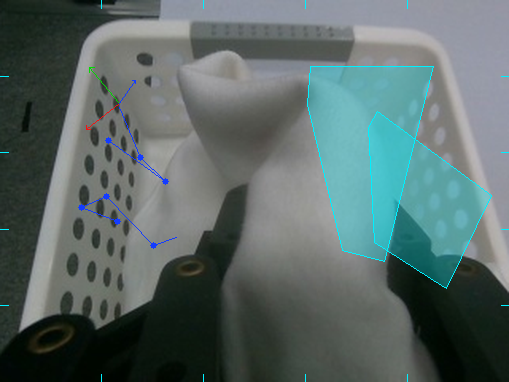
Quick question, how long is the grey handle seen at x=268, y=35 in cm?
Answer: About 7.8 cm, I think.
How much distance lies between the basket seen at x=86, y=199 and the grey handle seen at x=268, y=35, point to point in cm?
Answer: 11.1 cm
